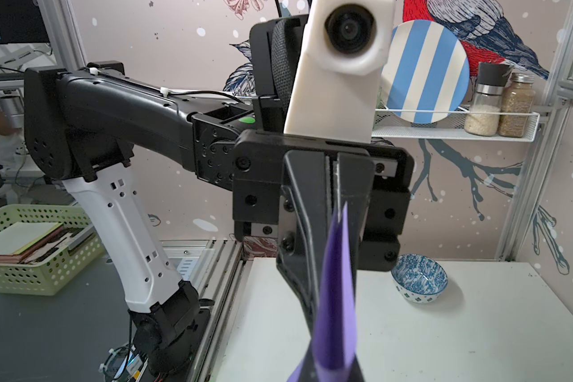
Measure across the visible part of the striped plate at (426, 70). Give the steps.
Physical size ≈ 19.7 cm
Edge pixels: (413, 122), (440, 25)
Size in pixels = √((440 − 413)² + (122 − 25)²) = 101 px
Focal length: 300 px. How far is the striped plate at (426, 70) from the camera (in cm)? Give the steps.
Distance from the camera = focal length × physical size ÷ size in pixels = 300 × 19.7 ÷ 101 = 58.5 cm
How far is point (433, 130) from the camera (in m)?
0.635
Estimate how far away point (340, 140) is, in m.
0.169
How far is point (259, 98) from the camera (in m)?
0.244
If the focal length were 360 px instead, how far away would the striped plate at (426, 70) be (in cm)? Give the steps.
Distance from the camera = focal length × physical size ÷ size in pixels = 360 × 19.7 ÷ 101 = 70.2 cm
